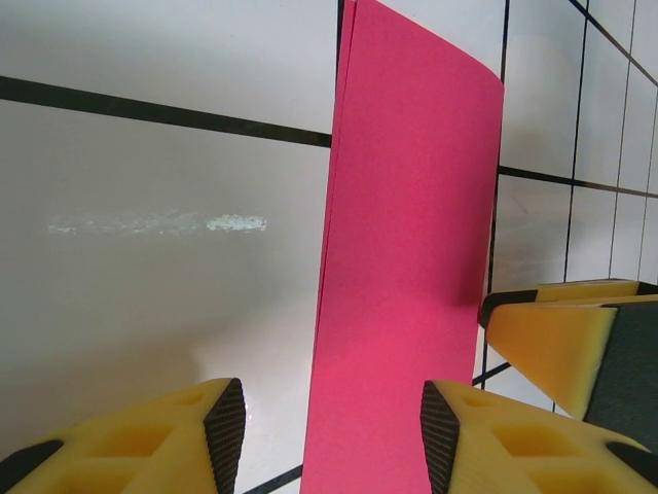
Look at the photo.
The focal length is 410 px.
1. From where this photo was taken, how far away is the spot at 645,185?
37.7 cm
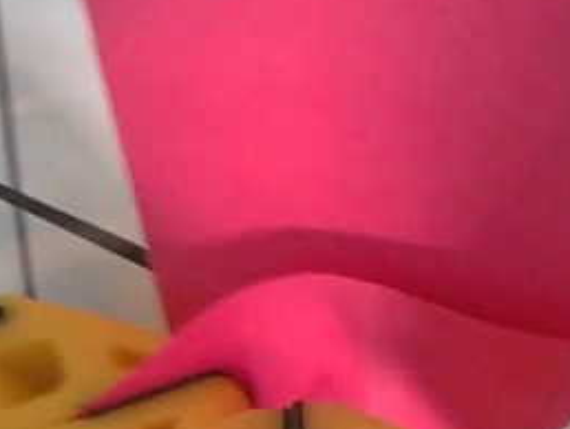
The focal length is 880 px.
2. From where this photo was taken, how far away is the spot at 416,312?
10.5 cm
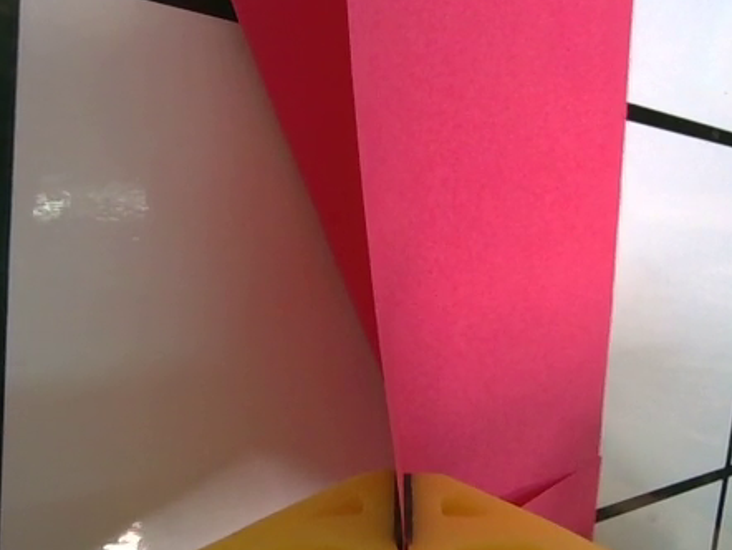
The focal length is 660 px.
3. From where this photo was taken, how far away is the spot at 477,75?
11.2 cm
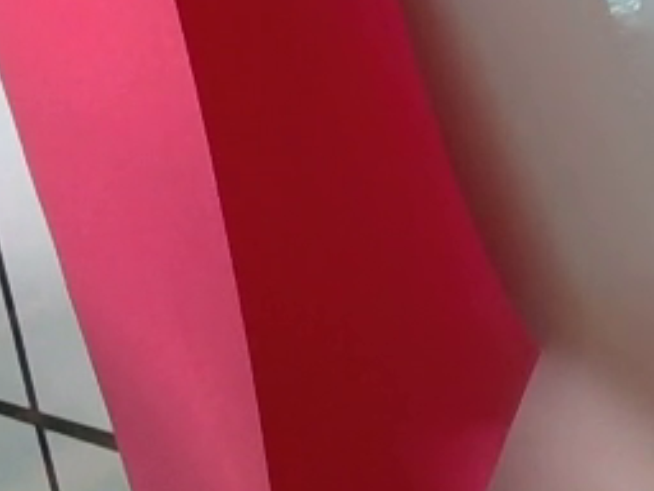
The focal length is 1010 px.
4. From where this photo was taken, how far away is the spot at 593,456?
11.7 cm
